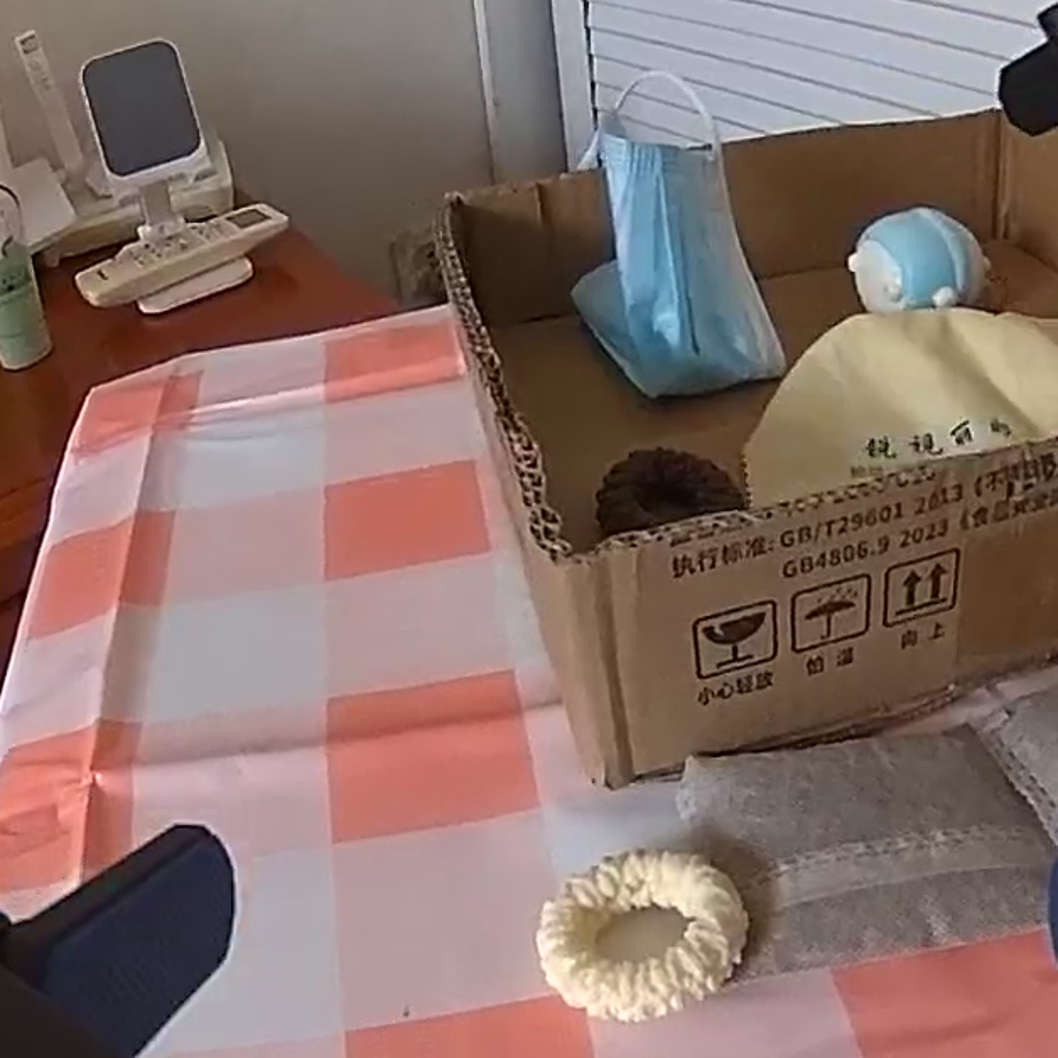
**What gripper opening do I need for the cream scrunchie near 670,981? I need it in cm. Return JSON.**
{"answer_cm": 4.6}

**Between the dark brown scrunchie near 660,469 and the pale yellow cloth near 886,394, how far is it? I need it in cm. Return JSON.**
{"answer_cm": 8.3}

